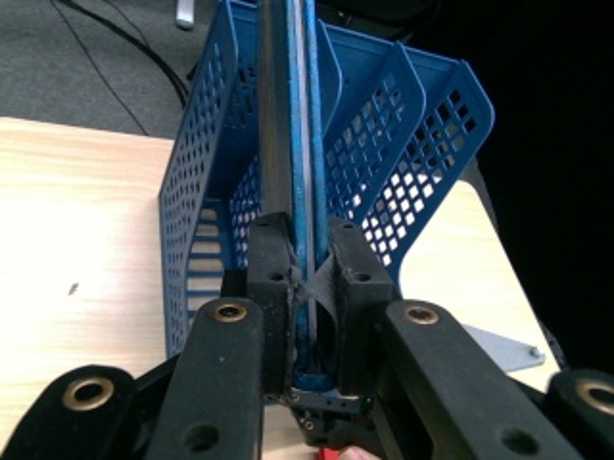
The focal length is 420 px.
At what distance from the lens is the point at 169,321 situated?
16.16 inches

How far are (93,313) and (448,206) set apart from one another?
59.5 cm

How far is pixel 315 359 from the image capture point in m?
0.09

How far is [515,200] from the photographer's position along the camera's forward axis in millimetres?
1591

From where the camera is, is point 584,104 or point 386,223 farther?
point 584,104

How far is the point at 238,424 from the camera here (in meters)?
0.05

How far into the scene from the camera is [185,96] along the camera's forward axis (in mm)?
1412

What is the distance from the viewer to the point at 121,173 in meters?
0.49

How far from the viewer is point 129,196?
0.48m

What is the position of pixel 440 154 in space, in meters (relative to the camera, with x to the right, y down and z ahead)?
(0.135, -0.078, 0.443)

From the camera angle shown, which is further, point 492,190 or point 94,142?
point 492,190

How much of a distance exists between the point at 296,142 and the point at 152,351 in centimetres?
37.6

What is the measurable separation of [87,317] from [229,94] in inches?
10.78

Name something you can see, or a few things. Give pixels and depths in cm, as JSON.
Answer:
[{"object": "rack", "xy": [196, 192], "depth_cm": 34.9}, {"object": "thin book", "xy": [302, 115], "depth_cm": 10.7}]

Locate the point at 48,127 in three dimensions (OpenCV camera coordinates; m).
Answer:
(-0.315, -0.126, 0.478)

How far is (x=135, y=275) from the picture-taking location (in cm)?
44.3

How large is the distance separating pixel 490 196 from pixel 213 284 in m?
1.47

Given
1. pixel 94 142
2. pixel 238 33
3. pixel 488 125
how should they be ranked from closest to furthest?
pixel 238 33, pixel 488 125, pixel 94 142
